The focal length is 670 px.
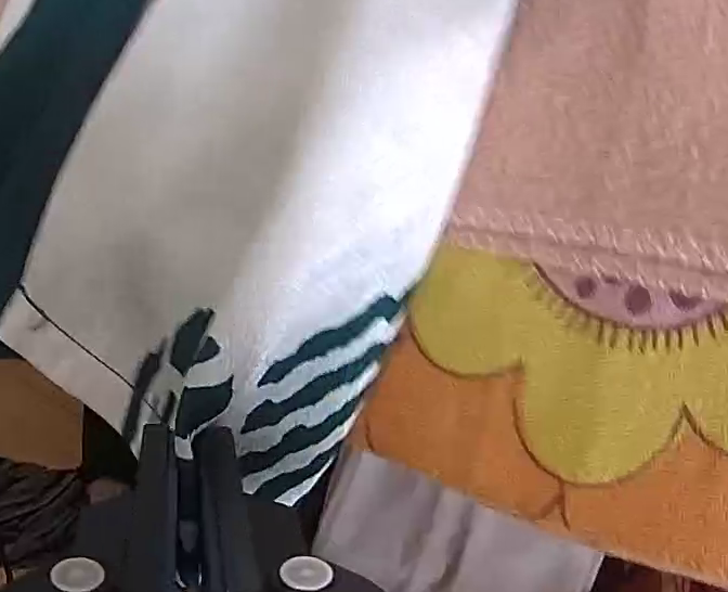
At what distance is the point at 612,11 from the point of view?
0.417 ft

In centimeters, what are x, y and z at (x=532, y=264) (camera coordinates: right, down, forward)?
(3.3, -0.6, 12.8)

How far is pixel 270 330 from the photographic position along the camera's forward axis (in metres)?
0.128

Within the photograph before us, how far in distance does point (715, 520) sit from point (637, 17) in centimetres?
9.6

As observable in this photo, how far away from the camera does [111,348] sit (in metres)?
0.149

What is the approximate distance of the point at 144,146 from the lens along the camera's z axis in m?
0.161

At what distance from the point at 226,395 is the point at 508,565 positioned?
31.1cm

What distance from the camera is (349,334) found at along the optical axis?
131 millimetres

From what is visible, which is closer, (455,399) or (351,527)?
(455,399)

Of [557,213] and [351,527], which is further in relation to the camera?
[351,527]

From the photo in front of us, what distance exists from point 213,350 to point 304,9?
83 mm

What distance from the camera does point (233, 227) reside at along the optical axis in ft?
0.465

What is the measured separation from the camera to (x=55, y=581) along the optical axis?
69mm

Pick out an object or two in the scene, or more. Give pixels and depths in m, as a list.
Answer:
- orange flowered cover [707, 415]: 0.104 m

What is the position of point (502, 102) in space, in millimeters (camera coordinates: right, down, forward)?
(31, -40, 138)

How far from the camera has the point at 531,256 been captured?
129mm

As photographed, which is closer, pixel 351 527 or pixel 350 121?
pixel 350 121

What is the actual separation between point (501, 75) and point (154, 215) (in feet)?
0.288
